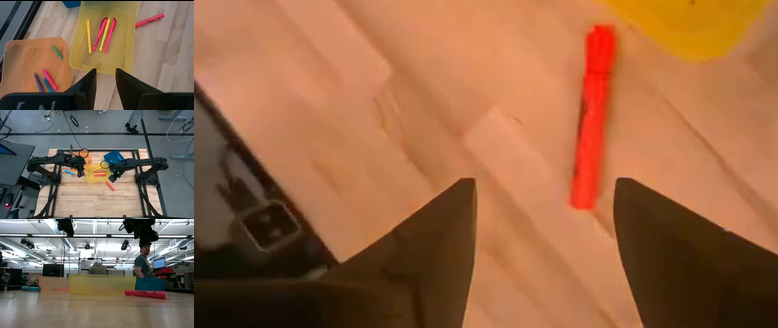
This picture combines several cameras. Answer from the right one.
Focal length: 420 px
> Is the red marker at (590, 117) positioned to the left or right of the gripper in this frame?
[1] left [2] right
[2]
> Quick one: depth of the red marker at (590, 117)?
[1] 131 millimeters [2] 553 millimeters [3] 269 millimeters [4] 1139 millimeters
[3]
